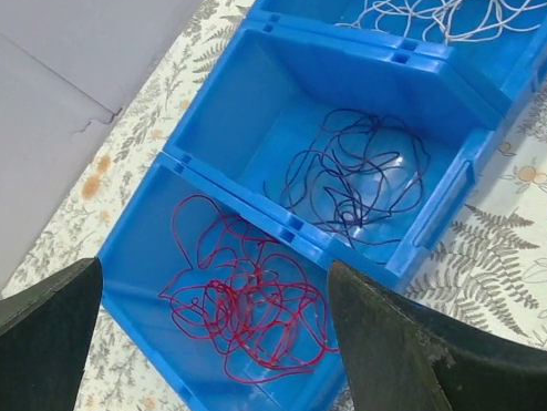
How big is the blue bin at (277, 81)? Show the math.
Real span ≈ 24.7 cm
Edges: (222, 56), (459, 206)
Span in pixels = √((459 − 222)² + (206 − 56)²) = 280 px
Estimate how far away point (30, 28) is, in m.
0.553
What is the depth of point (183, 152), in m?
0.407
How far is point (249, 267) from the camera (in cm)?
45.2
